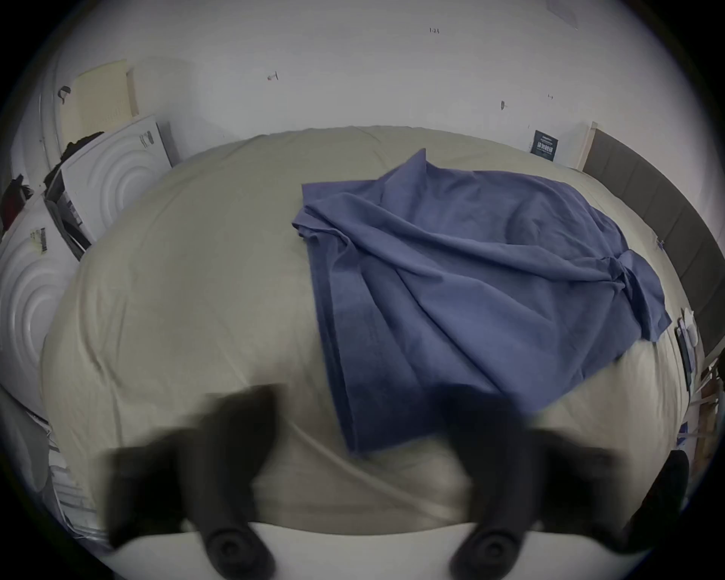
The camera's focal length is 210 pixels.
depth excess of the spot at x=387, y=132 over the spot at x=258, y=277 ... 32.4 centimetres
depth excess of the spot at x=278, y=114 over the spot at x=365, y=141 ... 25.4 centimetres
depth excess of the spot at x=238, y=135 over the spot at x=208, y=294 ... 55.2 centimetres
camera depth of the spot at x=271, y=236 ... 19.3 centimetres
